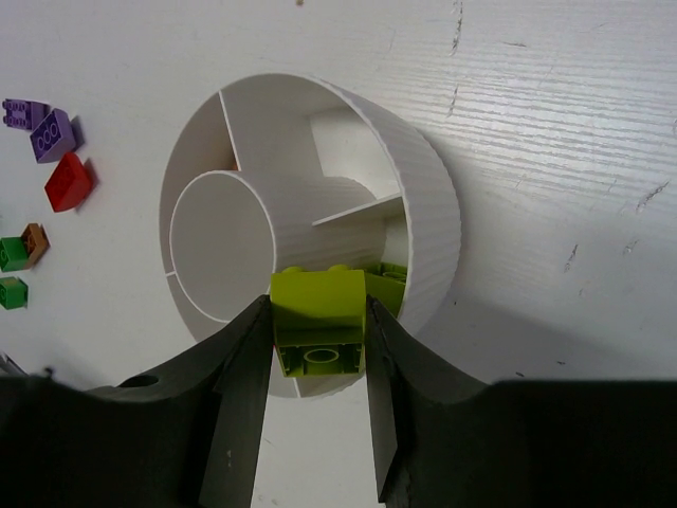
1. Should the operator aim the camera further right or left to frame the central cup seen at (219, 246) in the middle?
Left.
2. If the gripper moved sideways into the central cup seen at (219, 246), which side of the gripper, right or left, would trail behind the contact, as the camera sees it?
Right.
